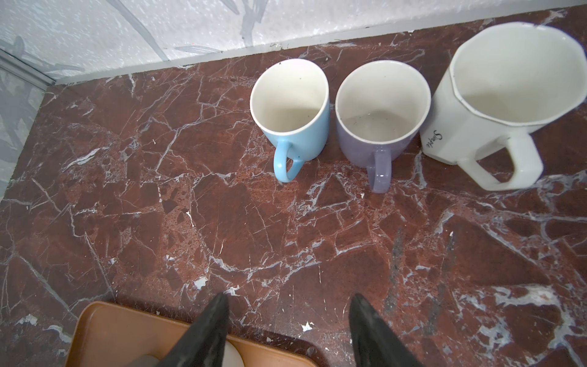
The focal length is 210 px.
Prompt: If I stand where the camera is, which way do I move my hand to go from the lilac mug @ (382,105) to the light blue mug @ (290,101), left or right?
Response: Left

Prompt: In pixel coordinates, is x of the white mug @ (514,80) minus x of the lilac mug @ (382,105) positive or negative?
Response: Positive

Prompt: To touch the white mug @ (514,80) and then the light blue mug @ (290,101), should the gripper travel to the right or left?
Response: Left

